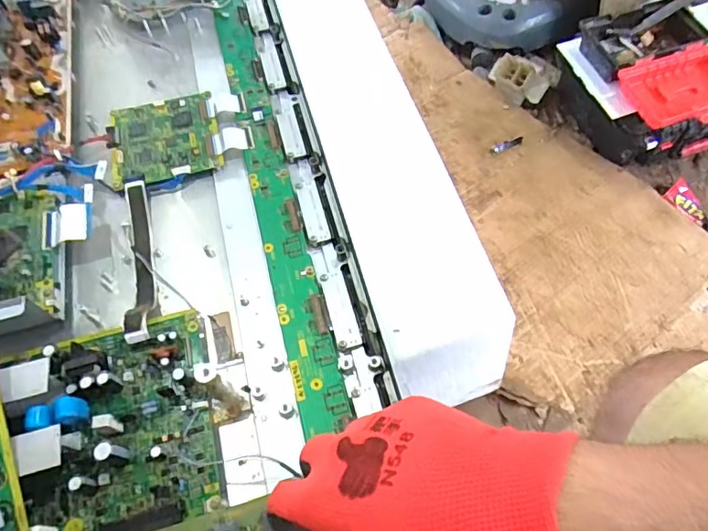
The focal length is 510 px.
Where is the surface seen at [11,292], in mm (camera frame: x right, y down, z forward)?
(-313, 25, 488)

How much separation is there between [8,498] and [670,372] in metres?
0.452

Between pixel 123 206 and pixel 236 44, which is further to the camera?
pixel 236 44

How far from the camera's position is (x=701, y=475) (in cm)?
20.0

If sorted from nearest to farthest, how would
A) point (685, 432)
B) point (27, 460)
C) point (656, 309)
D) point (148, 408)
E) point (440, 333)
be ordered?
point (685, 432) → point (27, 460) → point (148, 408) → point (440, 333) → point (656, 309)

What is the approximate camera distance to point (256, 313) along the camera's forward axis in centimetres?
48.4

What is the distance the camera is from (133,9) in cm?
69.6

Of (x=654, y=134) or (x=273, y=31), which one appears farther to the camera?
(x=654, y=134)

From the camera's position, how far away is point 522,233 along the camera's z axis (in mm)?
865

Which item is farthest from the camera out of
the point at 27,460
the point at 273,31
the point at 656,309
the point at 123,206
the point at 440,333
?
the point at 656,309

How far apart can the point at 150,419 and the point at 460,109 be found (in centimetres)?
86.7

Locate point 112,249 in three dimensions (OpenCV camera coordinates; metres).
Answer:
(-0.246, -0.017, 0.536)

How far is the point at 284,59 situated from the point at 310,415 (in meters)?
0.438

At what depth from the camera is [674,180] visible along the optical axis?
35.83 inches

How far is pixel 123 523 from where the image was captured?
391mm

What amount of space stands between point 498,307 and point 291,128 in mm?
305

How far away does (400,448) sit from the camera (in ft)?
0.774

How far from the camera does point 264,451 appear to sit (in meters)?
0.424

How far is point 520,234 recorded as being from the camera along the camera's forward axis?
86.5 centimetres

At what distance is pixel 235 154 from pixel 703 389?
48.5cm

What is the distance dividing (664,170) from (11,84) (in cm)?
105.2

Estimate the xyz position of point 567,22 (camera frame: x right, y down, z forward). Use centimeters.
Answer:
(44.9, -51.1, 103.8)
